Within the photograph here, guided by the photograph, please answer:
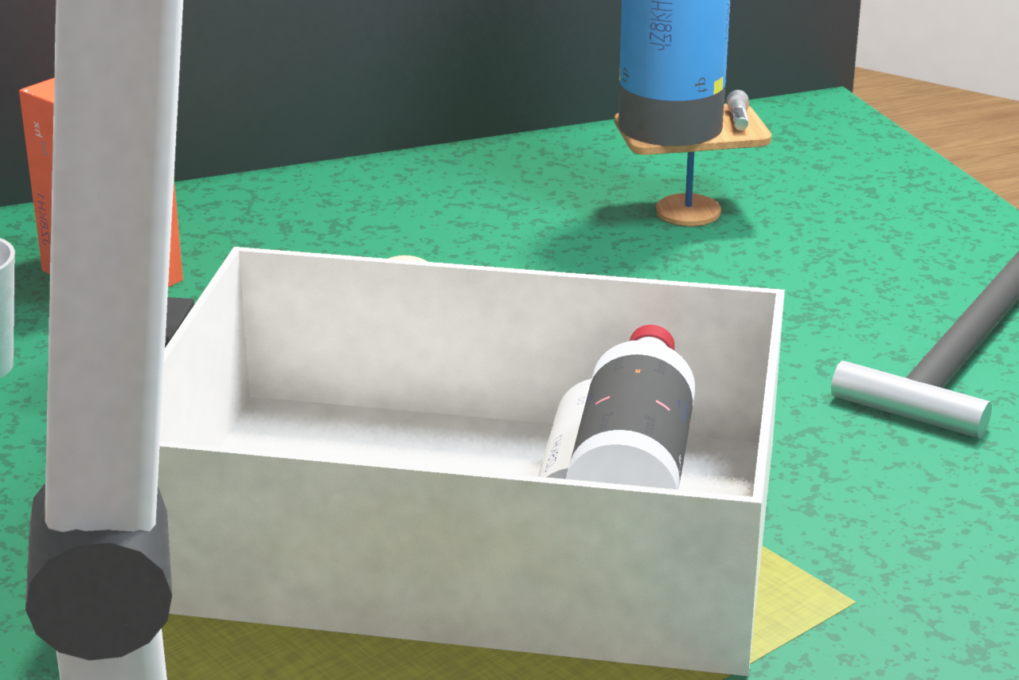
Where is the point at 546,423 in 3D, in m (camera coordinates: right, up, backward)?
(0.026, -0.059, -1.371)

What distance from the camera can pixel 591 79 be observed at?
6.058 feet

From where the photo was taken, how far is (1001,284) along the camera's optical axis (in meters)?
1.512

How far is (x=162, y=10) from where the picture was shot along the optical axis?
2.514 ft

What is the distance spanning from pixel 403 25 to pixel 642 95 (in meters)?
0.273

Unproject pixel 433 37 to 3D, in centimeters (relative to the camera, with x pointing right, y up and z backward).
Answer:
(-6.9, 27.5, -176.9)

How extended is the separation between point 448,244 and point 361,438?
32.1 cm

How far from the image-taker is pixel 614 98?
6.118 ft

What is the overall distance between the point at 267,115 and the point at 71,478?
0.928 m

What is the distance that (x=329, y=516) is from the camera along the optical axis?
112.5cm

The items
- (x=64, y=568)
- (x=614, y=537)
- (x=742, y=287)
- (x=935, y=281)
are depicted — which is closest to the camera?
(x=64, y=568)

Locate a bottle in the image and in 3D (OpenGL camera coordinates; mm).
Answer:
[636,415], at (74, -44, -1140)

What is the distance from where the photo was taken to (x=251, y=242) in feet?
5.365

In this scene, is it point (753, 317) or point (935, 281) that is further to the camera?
point (935, 281)

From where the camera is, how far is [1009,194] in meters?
3.207

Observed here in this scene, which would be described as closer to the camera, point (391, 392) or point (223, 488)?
point (223, 488)

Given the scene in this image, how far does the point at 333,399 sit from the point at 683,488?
0.873 ft

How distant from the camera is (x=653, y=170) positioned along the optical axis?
1.769 m
